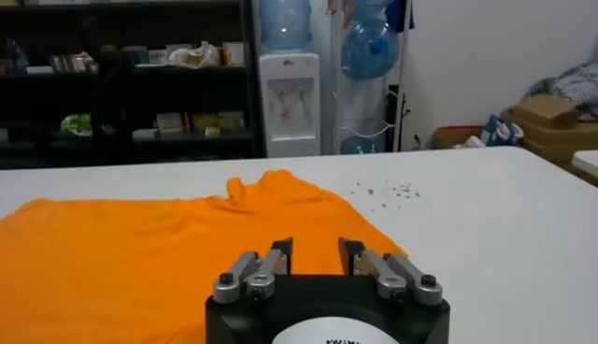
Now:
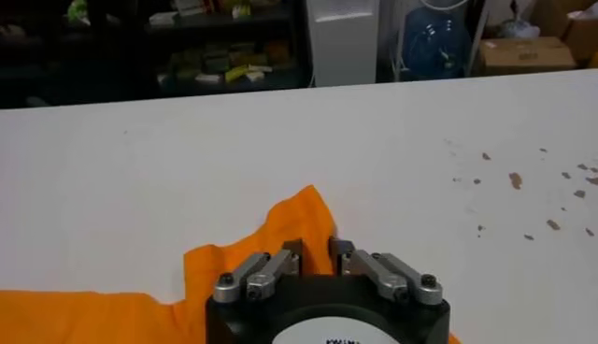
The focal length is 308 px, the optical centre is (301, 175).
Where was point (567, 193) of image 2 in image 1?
[394, 195]
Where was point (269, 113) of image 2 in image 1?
[239, 168]
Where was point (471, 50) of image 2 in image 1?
hidden
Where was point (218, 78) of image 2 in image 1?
hidden
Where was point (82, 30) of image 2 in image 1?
[69, 139]
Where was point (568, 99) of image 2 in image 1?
[403, 161]
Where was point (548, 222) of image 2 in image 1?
[383, 204]
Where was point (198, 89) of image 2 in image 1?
hidden
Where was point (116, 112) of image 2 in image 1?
[134, 168]
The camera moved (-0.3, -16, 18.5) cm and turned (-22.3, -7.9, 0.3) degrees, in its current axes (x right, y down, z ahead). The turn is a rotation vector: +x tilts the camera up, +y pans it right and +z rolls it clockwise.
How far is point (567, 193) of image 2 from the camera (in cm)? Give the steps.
Match in image 1: (394, 195)
Lens distortion: small
With the camera's turn undone = (394, 195) rotated by (22.3, 7.9, -0.3) degrees = (450, 68)
Parallax in y = 68 - 193 = -125 px
Pixels from centre = 68 - 175 = -107 px
Depth = (focal length × move down - pixels from centre × move ahead) / parallax = (308 × (-16) - (-107) × 18.5) / (-125) = (-4928 - (-1979.5)) / (-125) = -2948.5 / (-125) = 23.6 cm
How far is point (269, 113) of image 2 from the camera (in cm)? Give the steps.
Match in image 1: (239, 168)
Lens distortion: small
With the camera's turn undone = (239, 168) rotated by (22.3, 7.9, -0.3) degrees = (279, 42)
Parallax in y = 42 - 113 = -71 px
Pixels from centre = 42 - 175 = -133 px
Depth = (focal length × move down - pixels from centre × move ahead) / parallax = (308 × (-16) - (-133) × 18.5) / (-71) = (-4928 - (-2460.5)) / (-71) = -2467.5 / (-71) = 34.8 cm
